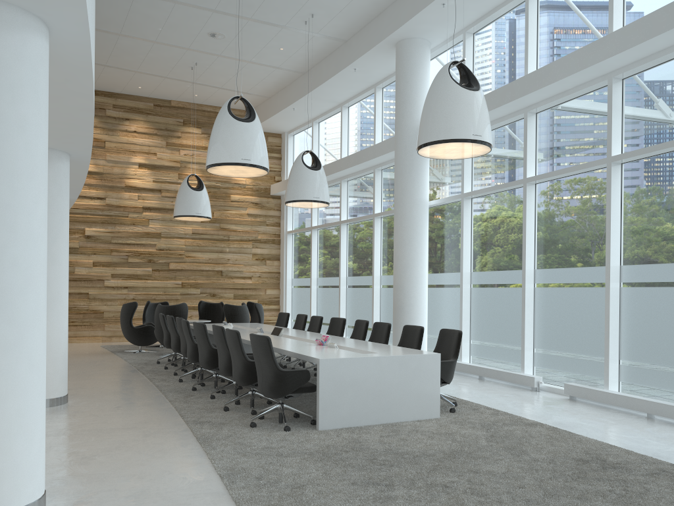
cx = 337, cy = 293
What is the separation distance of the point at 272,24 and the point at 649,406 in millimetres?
9531

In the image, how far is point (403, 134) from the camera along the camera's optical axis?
1090 cm

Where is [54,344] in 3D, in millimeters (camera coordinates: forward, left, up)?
(7051, 3407, -613)

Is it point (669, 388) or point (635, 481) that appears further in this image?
point (669, 388)

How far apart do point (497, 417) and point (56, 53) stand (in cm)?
553

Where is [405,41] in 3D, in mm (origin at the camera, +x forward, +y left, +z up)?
(10886, -1283, 4689)

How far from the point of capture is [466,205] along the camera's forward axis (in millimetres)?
10442

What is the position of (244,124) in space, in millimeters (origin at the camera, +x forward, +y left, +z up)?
(7866, 1246, 2270)

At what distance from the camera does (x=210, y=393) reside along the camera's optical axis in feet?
24.8

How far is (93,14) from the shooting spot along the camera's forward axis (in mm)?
4474

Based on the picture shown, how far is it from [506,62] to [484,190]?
6.91 feet

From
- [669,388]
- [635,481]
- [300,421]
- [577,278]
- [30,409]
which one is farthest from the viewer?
[577,278]

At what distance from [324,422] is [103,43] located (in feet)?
34.8

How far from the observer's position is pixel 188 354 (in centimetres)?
887

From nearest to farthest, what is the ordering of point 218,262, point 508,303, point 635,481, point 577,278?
point 635,481, point 577,278, point 508,303, point 218,262

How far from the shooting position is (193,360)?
881 cm

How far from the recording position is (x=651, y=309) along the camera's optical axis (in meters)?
7.13

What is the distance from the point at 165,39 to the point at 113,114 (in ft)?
13.4

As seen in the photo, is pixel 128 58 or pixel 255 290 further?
pixel 255 290

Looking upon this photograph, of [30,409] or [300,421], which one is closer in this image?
[30,409]

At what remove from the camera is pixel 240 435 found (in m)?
5.68

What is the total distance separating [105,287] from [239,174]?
879 cm

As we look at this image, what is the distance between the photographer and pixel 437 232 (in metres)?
11.4
